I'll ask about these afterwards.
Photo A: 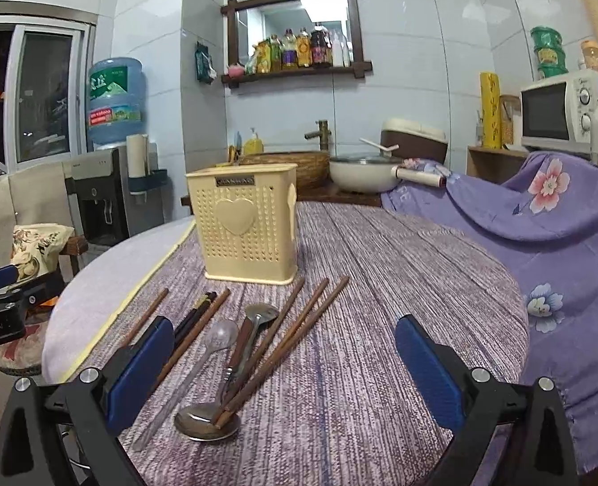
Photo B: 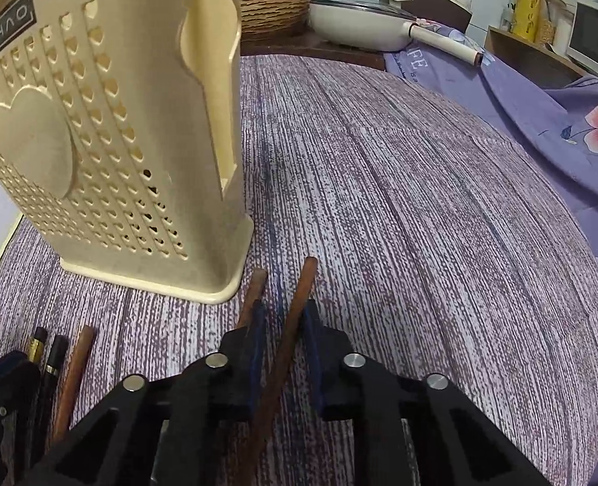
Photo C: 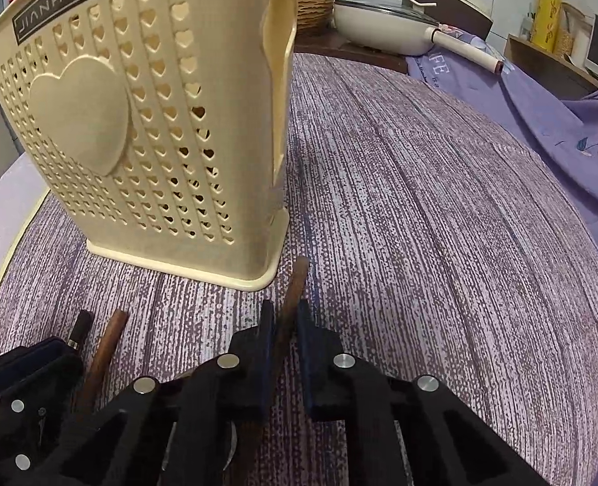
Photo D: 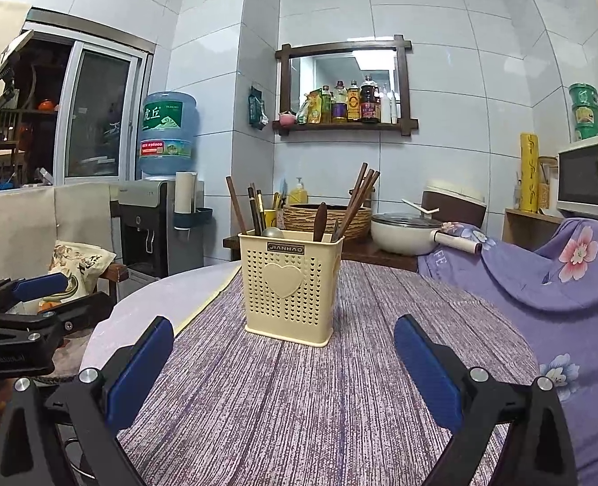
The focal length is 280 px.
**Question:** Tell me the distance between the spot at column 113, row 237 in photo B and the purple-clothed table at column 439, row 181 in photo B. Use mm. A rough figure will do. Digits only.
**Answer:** 232

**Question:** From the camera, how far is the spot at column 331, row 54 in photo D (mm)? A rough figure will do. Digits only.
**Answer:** 1281

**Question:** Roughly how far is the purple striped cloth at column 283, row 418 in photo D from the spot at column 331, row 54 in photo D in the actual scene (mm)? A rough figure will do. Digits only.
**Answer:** 1634

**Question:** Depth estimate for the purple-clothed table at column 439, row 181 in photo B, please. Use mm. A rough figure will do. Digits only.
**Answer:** 207

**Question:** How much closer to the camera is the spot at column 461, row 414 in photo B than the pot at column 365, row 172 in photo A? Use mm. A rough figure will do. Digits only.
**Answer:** 839

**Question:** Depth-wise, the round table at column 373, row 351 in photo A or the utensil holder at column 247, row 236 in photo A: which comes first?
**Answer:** round table

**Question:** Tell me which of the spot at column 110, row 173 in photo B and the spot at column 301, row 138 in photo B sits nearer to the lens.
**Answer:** spot at column 110, row 173 in photo B

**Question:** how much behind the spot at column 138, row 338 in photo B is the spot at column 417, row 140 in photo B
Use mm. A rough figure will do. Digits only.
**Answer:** 130

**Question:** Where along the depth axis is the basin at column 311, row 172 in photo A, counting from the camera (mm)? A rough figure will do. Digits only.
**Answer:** 1024

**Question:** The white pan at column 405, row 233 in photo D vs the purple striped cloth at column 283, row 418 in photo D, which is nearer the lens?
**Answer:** purple striped cloth

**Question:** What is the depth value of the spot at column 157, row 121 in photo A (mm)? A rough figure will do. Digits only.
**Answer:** 1036

